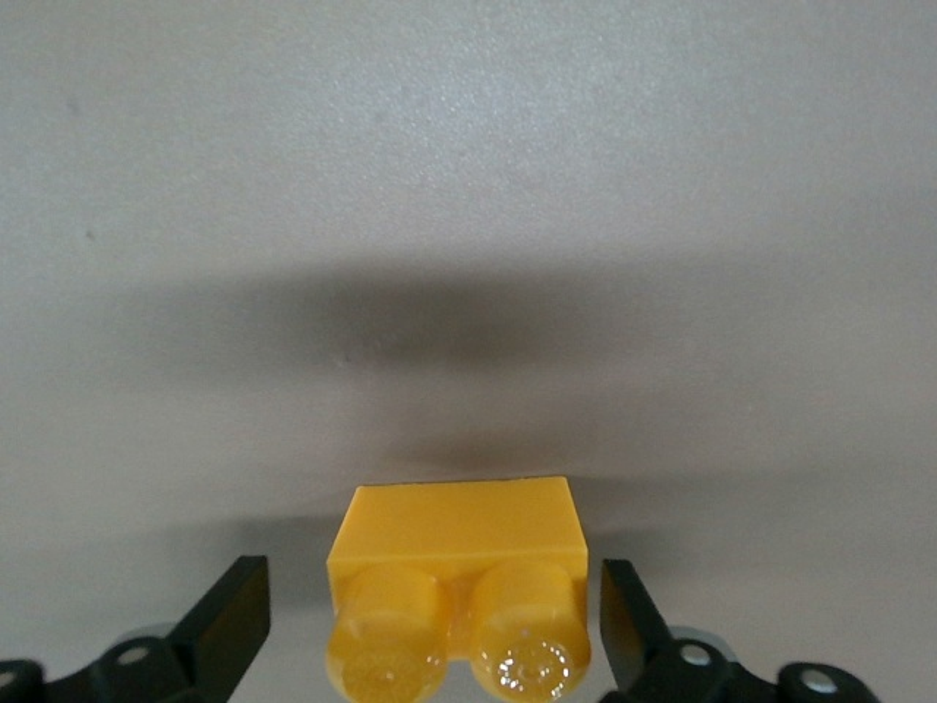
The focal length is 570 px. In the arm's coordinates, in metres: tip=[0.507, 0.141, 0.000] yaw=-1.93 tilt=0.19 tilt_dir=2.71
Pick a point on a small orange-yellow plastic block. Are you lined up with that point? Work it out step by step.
Small orange-yellow plastic block: pixel (470, 570)
Going straight down, the gripper lands at: (437, 572)
Offset right in the picture ≈ 0.011 m
Offset up in the picture ≈ 0.019 m
Picture right, in the arm's axes = (cos(yaw), sin(yaw)) = (cos(-1.93), sin(-1.93)) = (-0.352, -0.936)
Picture up, in the arm's axes = (-sin(yaw), cos(yaw)) = (0.936, -0.352)
Move = offset right × picture right + offset up × picture up = 0.011 × (-0.352, -0.936) + 0.019 × (0.936, -0.352) = (0.014, -0.017) m
Goal = tip + move = (0.507, 0.141) + (0.014, -0.017) = (0.521, 0.124) m
Distance to move = √(0.014² + (-0.017)²) = 0.022 m
Lined up (within 0.02 m)? 0.022 ≥ 0.02, so no
